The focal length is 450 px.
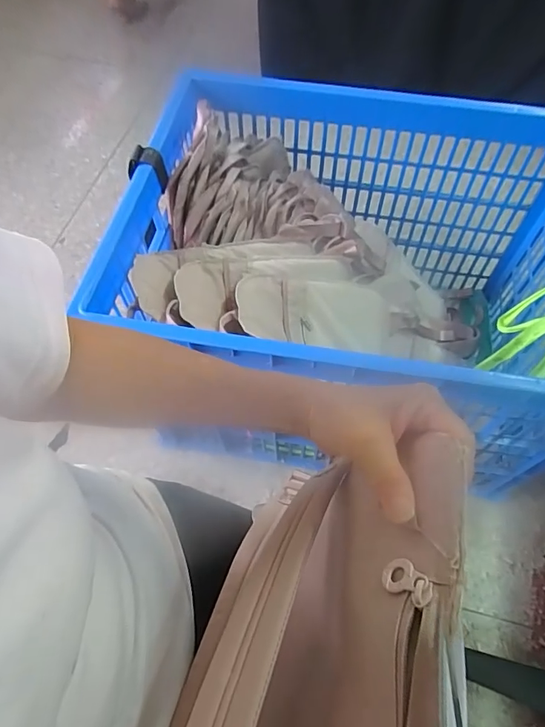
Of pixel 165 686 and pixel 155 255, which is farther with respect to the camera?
pixel 155 255

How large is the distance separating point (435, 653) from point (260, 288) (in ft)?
2.306

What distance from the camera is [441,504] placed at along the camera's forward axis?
227 millimetres

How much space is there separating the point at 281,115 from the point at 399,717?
107.9cm

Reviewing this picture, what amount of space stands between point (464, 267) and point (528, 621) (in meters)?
0.869

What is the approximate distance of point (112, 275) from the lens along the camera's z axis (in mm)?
747

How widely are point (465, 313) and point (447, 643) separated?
1184 millimetres

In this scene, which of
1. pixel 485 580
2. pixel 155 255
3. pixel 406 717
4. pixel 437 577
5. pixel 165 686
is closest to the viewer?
pixel 406 717

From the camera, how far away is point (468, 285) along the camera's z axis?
4.189 feet

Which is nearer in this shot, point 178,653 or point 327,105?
point 178,653

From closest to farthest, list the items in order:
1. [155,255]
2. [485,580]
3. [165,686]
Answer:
[165,686] → [155,255] → [485,580]

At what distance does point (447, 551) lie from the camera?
0.213m

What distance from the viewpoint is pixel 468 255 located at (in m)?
1.207

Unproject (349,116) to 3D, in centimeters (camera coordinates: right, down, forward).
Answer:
(16.9, -52.2, 102.6)

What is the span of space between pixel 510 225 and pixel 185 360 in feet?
3.480

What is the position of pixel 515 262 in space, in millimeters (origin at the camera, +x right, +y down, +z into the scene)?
(617, -248, 1160)

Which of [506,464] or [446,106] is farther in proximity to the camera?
[446,106]

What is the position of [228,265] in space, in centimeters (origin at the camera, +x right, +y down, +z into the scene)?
(-7.8, -17.1, 84.7)

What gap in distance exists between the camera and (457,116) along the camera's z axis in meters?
0.978

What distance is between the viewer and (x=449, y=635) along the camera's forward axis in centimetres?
19.0

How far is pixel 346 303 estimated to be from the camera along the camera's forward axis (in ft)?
3.073

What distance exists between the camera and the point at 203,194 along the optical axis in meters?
0.902

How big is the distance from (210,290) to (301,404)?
1.858ft
